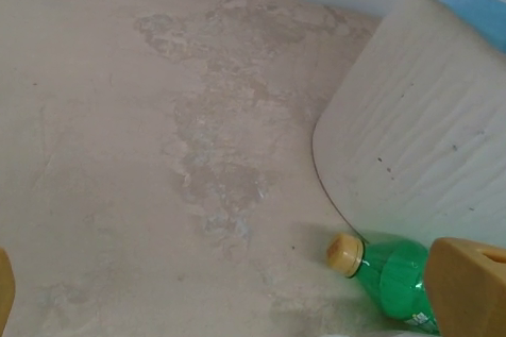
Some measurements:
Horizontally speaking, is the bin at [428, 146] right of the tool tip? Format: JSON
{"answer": true}
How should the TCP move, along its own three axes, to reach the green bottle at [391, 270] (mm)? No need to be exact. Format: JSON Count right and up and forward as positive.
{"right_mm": 135, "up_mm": -175, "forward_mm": 159}
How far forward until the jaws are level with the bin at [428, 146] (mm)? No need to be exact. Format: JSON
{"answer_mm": 190}
